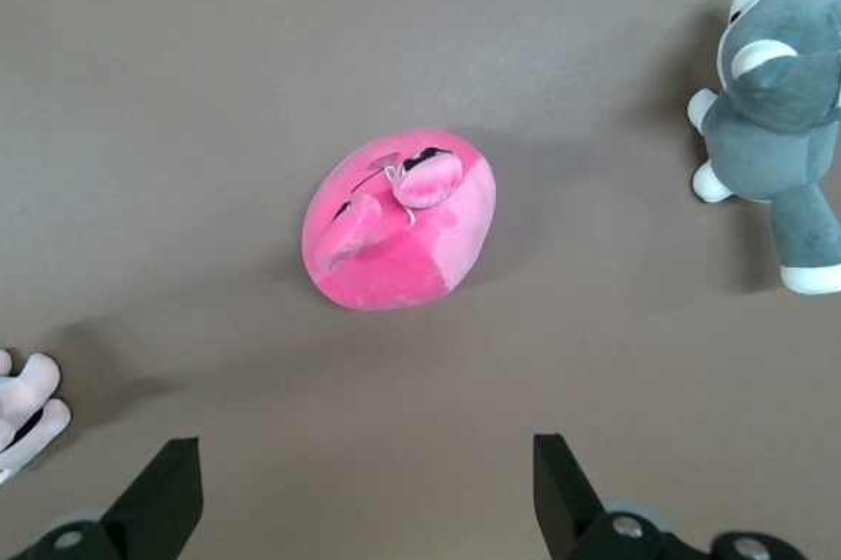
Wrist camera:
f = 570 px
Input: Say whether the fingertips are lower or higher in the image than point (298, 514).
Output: higher
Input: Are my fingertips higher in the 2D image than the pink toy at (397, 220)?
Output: no
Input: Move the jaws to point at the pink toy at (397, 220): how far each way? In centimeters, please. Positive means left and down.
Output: (-0.7, -4.4)
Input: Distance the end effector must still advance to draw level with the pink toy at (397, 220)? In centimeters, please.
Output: 27.7
